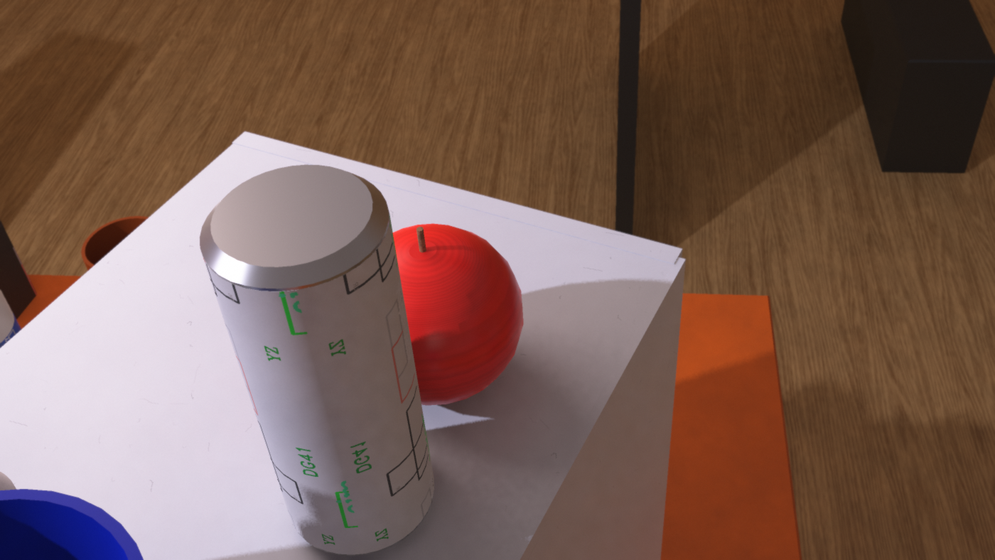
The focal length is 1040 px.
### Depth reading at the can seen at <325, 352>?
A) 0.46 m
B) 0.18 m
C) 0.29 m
C) 0.29 m

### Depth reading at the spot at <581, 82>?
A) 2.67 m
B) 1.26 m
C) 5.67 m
A) 2.67 m

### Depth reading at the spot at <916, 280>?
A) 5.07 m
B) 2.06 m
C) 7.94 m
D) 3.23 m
B) 2.06 m

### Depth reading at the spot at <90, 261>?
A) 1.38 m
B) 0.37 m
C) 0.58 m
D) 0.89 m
D) 0.89 m

